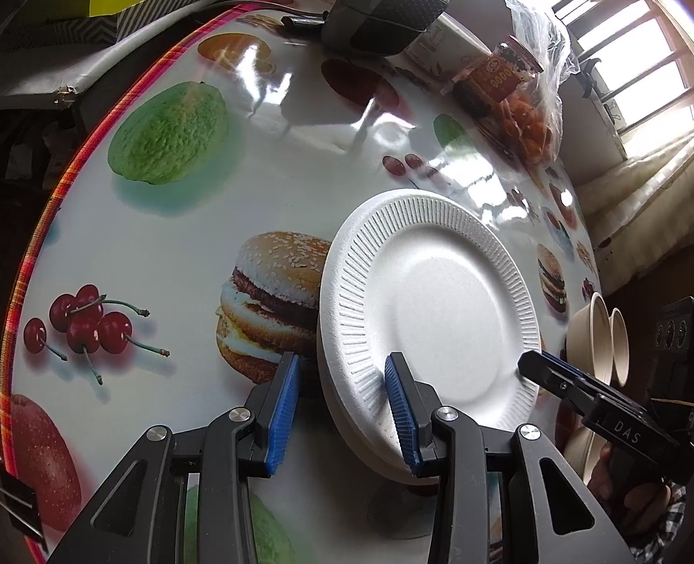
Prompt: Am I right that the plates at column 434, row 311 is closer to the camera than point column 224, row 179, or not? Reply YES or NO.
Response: NO

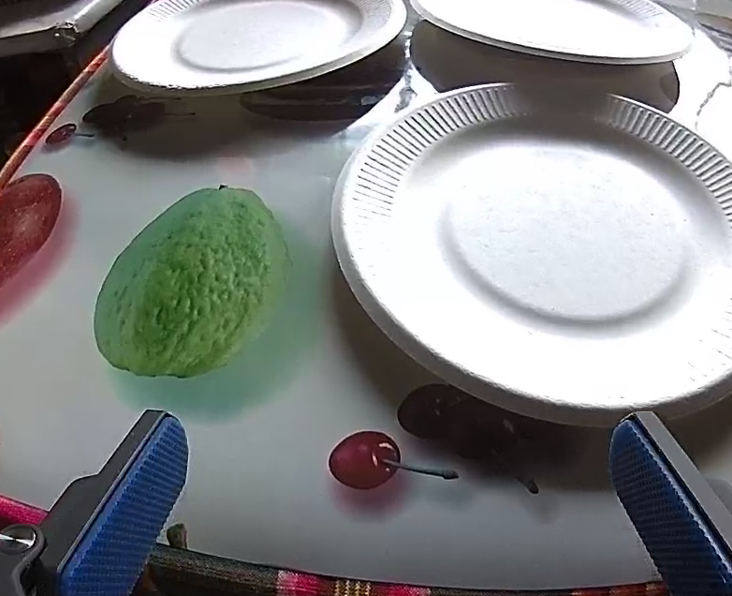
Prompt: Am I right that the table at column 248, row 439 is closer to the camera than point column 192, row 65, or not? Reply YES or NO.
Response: YES

